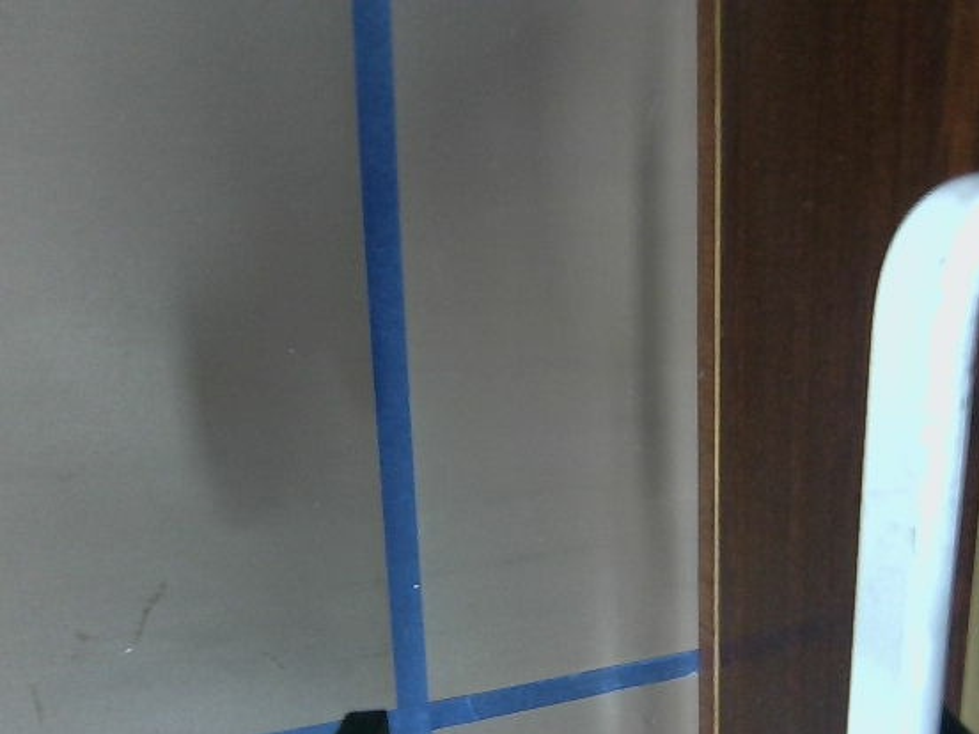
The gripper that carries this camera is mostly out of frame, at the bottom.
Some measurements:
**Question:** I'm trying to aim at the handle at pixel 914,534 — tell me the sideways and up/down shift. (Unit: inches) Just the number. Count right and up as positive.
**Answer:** (1.5, 1.8)

